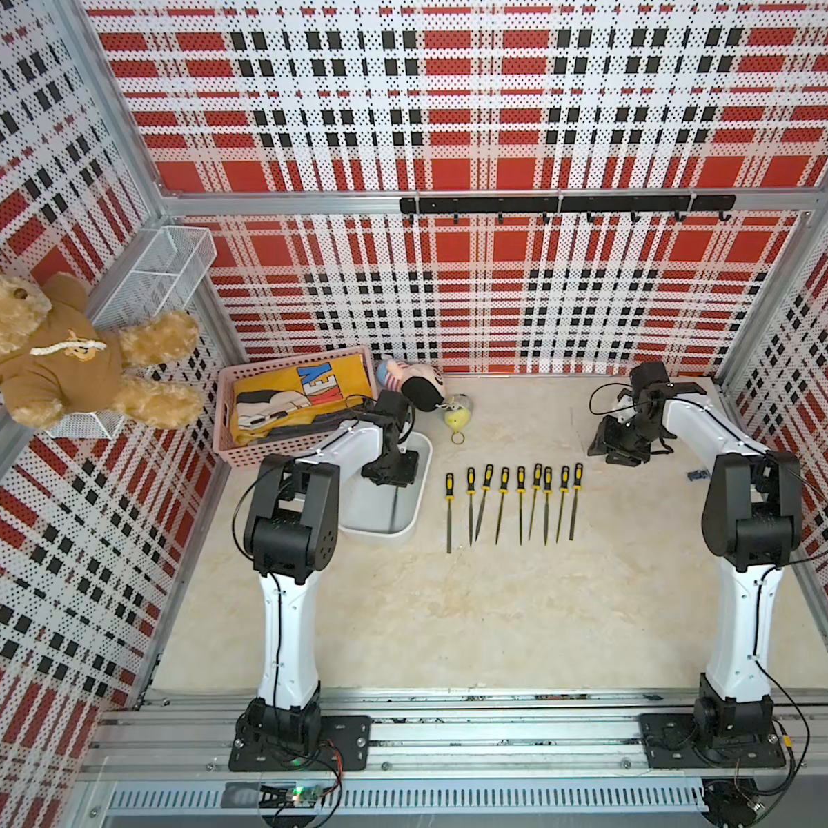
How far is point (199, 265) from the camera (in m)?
0.832
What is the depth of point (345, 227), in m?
0.976
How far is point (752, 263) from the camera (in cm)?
104.6
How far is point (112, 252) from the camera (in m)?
0.816
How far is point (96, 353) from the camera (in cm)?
60.1
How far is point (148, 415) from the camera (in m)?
0.643
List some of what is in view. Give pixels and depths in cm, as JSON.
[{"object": "aluminium mounting rail", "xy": [438, 757], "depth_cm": 74.3}, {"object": "green circuit board", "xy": [268, 795], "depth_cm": 73.2}, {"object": "yellow round keychain toy", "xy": [457, 420], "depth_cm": 110.7}]
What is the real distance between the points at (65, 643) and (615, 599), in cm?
84.6
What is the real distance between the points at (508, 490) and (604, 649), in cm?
34.3
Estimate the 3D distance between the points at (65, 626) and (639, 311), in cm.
118.5
